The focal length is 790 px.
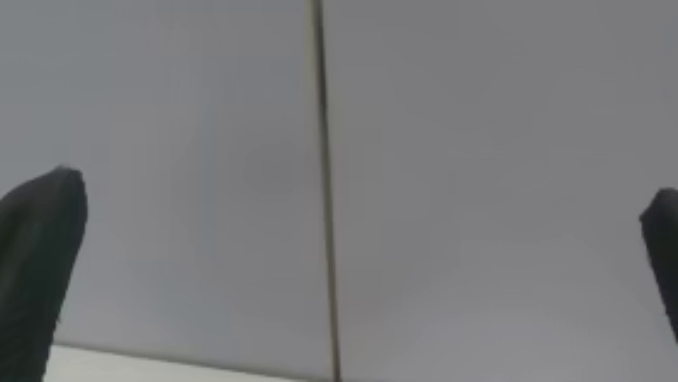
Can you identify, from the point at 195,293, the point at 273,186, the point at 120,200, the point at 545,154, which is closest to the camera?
the point at 545,154

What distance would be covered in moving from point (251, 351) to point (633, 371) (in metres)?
0.189

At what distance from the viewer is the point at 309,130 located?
0.323 metres

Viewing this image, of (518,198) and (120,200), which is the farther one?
(120,200)

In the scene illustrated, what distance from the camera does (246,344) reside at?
1.348 ft

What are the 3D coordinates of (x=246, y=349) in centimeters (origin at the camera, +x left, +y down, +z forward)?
(4.9, 8.4, 41.4)

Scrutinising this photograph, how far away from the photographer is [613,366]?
1.214 feet

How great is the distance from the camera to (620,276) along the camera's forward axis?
0.338 m

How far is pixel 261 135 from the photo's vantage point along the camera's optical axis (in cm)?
32.9

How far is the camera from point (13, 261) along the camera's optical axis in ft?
0.315

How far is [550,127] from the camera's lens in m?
0.302

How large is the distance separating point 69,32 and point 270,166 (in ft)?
0.322

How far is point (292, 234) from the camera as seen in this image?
1.179ft

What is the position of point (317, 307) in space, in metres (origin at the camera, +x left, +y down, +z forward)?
(0.011, 0.057, 0.384)

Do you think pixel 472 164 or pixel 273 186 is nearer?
pixel 472 164

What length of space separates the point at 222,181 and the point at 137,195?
0.045 m

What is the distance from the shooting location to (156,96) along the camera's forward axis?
32.7 centimetres

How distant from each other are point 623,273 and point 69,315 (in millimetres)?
284

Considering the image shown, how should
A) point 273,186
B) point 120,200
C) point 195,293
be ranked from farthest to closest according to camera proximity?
1. point 195,293
2. point 120,200
3. point 273,186

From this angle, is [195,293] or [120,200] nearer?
[120,200]

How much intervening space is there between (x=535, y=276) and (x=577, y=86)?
0.307 ft

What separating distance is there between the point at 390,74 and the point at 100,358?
0.245m

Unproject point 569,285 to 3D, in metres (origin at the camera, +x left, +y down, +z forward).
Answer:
(-0.100, 0.042, 0.347)
